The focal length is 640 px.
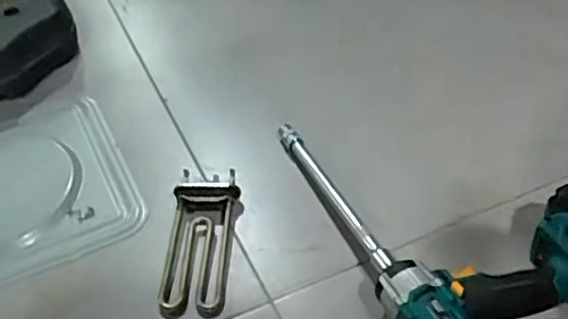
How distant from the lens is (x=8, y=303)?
65.2cm

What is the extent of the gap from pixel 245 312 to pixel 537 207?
0.35m

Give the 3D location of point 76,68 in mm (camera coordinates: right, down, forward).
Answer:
(-295, -129, 921)

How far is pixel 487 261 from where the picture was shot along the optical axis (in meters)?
0.68

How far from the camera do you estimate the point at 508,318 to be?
583 mm

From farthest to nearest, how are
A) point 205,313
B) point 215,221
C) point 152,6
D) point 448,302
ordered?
1. point 152,6
2. point 215,221
3. point 205,313
4. point 448,302

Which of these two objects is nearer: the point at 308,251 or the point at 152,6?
the point at 308,251

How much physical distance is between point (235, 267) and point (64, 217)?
8.56 inches

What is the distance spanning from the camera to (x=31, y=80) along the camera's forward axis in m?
0.90

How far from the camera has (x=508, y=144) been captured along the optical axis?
933 mm

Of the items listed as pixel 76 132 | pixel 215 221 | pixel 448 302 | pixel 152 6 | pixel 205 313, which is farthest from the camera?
pixel 152 6

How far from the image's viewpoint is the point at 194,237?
704mm

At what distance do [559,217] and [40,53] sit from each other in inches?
27.38

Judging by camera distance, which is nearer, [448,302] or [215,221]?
[448,302]

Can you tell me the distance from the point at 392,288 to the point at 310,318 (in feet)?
0.31

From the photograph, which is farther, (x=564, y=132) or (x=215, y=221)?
(x=564, y=132)

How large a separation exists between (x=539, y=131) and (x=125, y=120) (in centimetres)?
57.3

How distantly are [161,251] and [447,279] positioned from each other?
308mm

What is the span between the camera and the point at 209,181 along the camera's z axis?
74.7 cm

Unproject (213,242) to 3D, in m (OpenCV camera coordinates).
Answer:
(-0.078, 0.091, 0.698)

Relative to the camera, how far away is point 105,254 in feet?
2.30

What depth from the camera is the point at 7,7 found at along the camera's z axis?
3.037 ft

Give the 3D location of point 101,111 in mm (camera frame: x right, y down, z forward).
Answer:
(-250, -65, 885)
